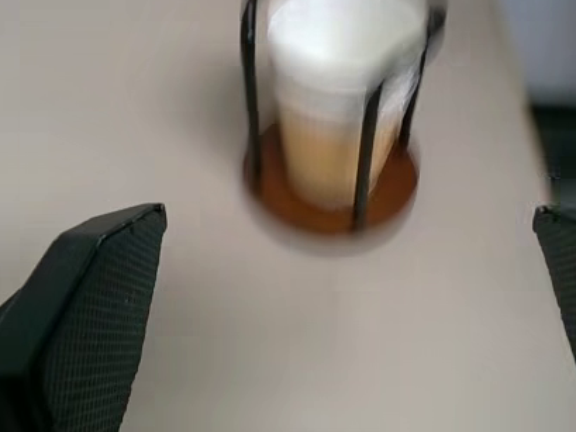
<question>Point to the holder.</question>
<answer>(310, 214)</answer>
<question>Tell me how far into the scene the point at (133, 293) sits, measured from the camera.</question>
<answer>8.8 cm.</answer>
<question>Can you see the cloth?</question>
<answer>No.</answer>
